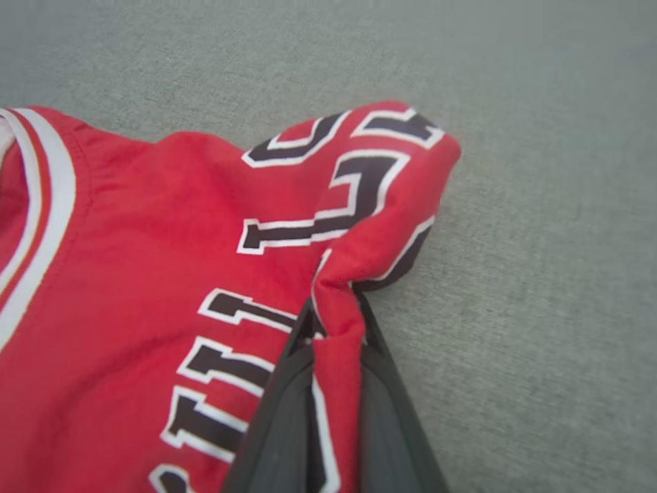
> What's the range from the camera to the surface at <30, 381>?
Roughly 3.9 in.
> The surface at <198, 222> is how far from the surface at <493, 424>?
Roughly 4.5 in.
> What's the distance to the surface at <269, 399> from the camera position?
2.5 in.
> So how far away from us is the surface at <617, 161> in this picture?
About 5.3 in from the camera.
